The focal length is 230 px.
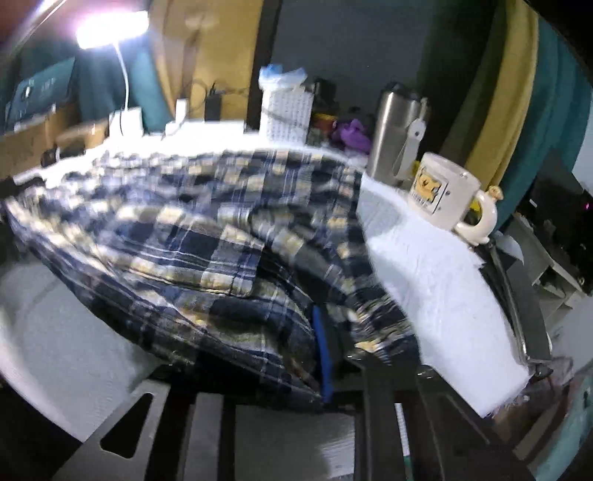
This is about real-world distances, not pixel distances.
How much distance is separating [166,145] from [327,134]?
0.354m

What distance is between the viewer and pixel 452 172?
221mm

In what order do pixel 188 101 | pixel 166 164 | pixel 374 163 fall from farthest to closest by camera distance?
pixel 188 101 > pixel 374 163 > pixel 166 164

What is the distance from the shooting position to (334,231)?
0.536 ft

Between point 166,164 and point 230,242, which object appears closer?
point 230,242

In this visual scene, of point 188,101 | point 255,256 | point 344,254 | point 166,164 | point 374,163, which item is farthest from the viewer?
point 188,101

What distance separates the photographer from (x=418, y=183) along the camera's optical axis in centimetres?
27.4

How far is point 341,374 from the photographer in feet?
0.231

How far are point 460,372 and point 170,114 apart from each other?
2.197 feet

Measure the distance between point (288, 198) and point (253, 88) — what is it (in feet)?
1.311

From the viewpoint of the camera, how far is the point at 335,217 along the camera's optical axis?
0.177 m

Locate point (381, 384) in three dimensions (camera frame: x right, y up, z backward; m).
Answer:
(0.029, -0.042, -0.063)

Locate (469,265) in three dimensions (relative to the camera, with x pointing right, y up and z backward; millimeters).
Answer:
(213, -12, -218)

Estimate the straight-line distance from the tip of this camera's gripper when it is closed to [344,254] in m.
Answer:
0.053

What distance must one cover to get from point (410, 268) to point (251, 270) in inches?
6.27

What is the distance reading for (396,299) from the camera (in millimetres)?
169

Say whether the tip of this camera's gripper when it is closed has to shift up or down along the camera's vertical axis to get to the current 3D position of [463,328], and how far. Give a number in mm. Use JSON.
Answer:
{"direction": "down", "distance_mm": 28}

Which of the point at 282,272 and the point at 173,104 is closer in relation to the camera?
the point at 282,272

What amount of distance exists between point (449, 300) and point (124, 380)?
25.2 cm

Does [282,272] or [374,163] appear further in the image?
[374,163]

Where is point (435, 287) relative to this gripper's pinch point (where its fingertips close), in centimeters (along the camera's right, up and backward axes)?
(13.2, 0.6, -5.5)

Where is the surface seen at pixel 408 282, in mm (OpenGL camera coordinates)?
(102, -24, -185)

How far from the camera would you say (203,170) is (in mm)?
251

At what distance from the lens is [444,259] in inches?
8.58

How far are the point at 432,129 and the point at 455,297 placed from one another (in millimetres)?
577

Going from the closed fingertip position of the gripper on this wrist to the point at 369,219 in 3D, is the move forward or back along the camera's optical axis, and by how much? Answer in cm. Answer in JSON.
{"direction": "forward", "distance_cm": 12.3}

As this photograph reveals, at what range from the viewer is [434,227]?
0.266 m
